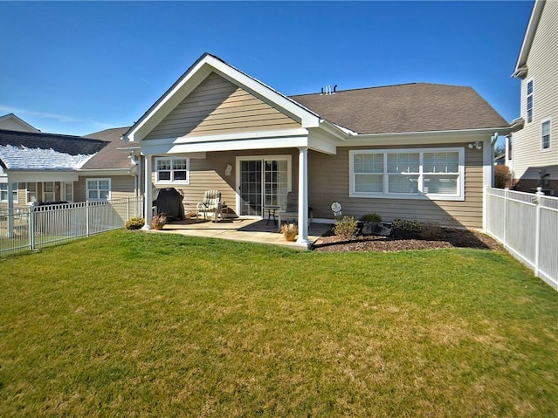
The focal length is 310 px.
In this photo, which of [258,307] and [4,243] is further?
[4,243]

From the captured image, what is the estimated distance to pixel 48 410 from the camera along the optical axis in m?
2.69

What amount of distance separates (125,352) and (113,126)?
1004 inches

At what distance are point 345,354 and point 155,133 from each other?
8826mm

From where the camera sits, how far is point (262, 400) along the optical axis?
2746 mm

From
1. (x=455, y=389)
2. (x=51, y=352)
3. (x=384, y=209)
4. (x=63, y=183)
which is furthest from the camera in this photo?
(x=63, y=183)

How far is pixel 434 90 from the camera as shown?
1270cm

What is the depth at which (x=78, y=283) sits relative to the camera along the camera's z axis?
18.5 ft

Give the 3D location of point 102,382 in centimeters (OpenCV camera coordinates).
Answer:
(-169, 166, 300)

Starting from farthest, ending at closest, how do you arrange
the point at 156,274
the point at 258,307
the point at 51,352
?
the point at 156,274 > the point at 258,307 > the point at 51,352

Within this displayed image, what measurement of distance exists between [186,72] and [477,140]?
864 cm

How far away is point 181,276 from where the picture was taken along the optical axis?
590 centimetres

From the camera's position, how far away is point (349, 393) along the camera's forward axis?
2.82 metres

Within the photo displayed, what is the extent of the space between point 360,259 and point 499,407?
13.5 feet

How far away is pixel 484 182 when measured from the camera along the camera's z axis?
9.37 metres

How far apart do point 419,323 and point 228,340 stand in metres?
2.40

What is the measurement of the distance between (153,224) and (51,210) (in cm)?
272

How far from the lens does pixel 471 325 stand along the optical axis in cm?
392

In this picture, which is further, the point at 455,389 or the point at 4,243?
the point at 4,243

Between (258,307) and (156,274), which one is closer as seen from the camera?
(258,307)

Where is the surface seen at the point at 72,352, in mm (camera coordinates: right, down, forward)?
(-2311, 1598, 3507)

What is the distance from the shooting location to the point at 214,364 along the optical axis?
3.24 meters

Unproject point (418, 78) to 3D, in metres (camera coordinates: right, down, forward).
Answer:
(6.76, -6.30, 15.21)
